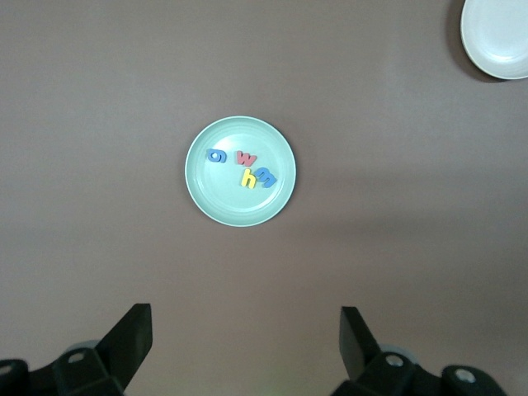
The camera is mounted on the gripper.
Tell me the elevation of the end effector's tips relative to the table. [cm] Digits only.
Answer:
45.2
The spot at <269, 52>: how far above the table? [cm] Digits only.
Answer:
0.0
